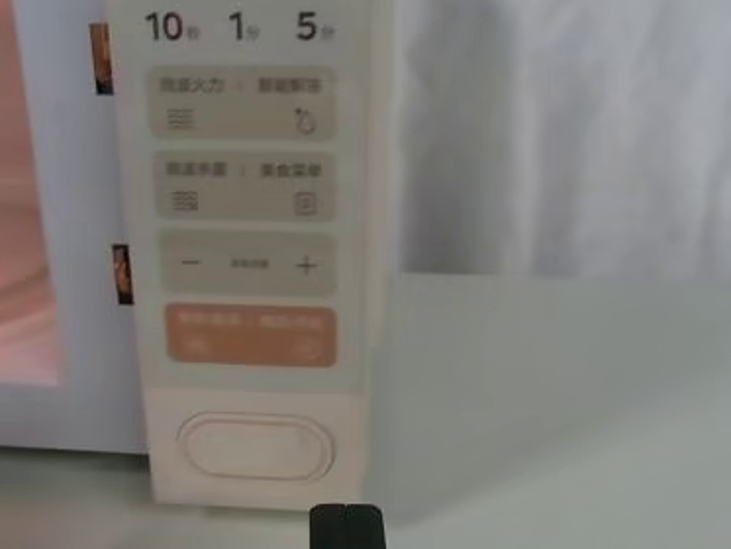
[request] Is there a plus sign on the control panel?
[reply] Yes, there is.
[request] Estimate the extra distance from the camera to the surface at <539, 240> compared with the keypad panel @ <253, 448>. [cm]
[reply] around 34.5 centimetres
[request] What's the camera's distance to the surface at <594, 504>, in cm?
[reply] around 32.9 centimetres
[request] Which one is less deep in the scene, the surface at <512, 108> or the surface at <306, 379>?
[reply] the surface at <306, 379>
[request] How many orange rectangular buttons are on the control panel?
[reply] There is one orange rectangular button.
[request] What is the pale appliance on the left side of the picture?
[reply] It is a microwave oven.
